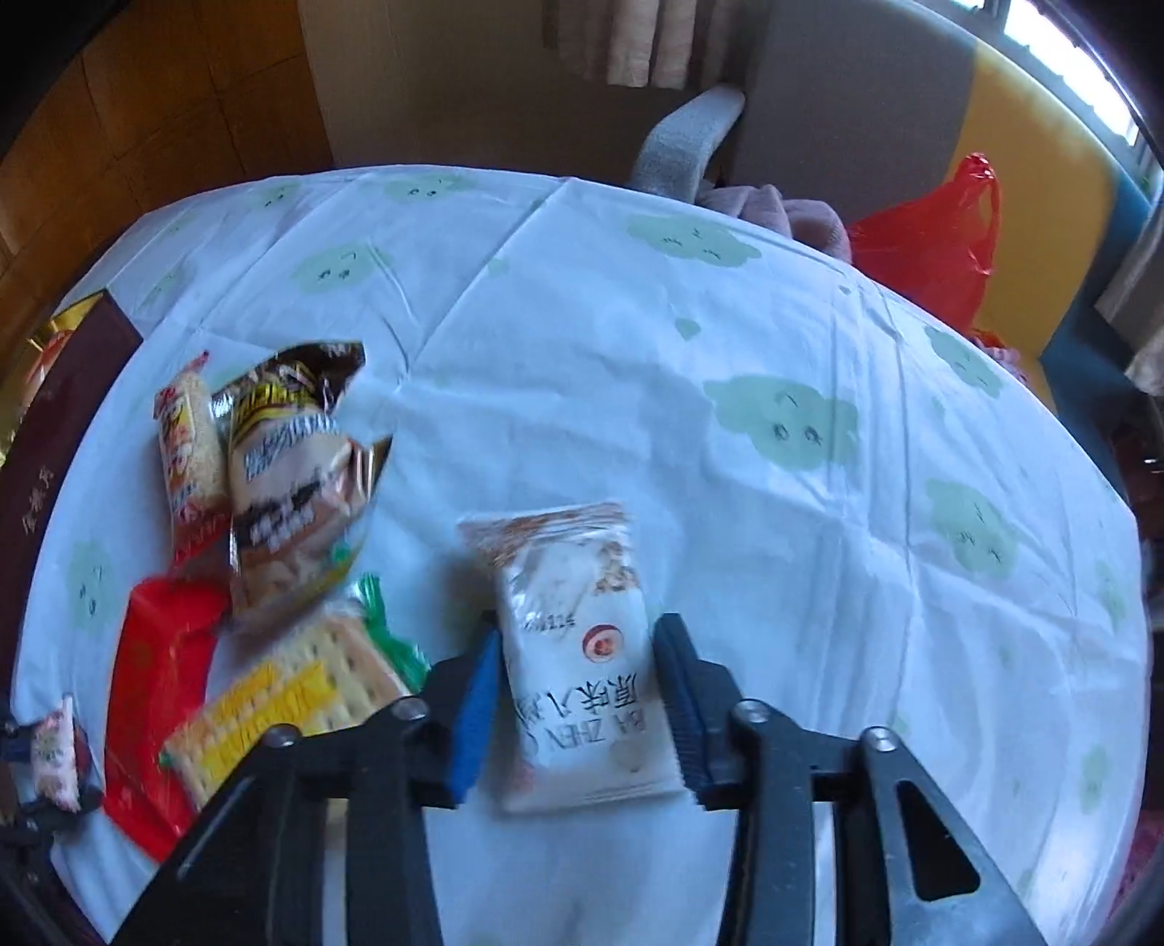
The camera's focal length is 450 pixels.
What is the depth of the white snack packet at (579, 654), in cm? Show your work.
Actual size ≈ 3.7 cm
Edges: (506, 665), (650, 644)
Size in the image = sqrt((650 - 506)^2 + (665 - 644)^2) = 146 px
Depth = focal length * actual size / size in the image = 450 * 3.7 / 146 = 11.4 cm
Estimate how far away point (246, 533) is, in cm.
10.3
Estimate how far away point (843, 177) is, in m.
0.516
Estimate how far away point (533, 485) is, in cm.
14.3
